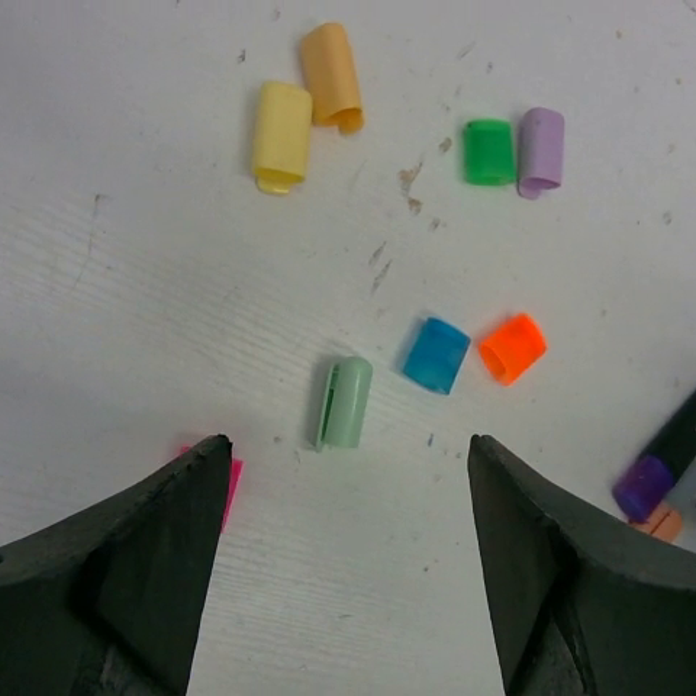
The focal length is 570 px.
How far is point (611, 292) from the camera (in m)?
0.335
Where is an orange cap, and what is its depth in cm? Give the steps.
Pixel: (516, 344)
Edges: (488, 369), (538, 329)
Size in the image = √((538 − 488)² + (369 − 329)²) = 64 px
True size ≈ 3.3 cm
Depth = focal length × true size / size in the image = 570 × 3.3 / 64 = 29.4 cm
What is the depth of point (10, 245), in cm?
21.2
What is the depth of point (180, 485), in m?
0.110
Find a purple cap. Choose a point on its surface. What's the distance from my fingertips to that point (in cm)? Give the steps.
Where the fingertips would meet: at (357, 446), depth ≈ 14.8 cm
Purple cap: at (543, 123), depth ≈ 29.6 cm
Ahead = object depth − fingertip depth = 29.6 − 14.8 = 14.8 cm
Right of the fingertips ≈ 8.9 cm
Down from the fingertips ≈ -14.4 cm
Straight-line distance = √(ahead² + right² + down²) = √(14.8² + 8.9² + (-14.4)²) = 22.5 cm
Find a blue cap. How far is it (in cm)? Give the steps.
Pixel: (435, 355)
Edges: (423, 386), (450, 324)
Size in the image = √((450 − 423)² + (386 − 324)²) = 68 px
True size ≈ 3.2 cm
Depth = focal length × true size / size in the image = 570 × 3.2 / 68 = 26.8 cm
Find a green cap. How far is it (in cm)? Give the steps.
Pixel: (348, 377)
Edges: (336, 446), (353, 356)
Size in the image = √((353 − 336)² + (446 − 356)²) = 92 px
True size ≈ 4.0 cm
Depth = focal length × true size / size in the image = 570 × 4.0 / 92 = 24.8 cm
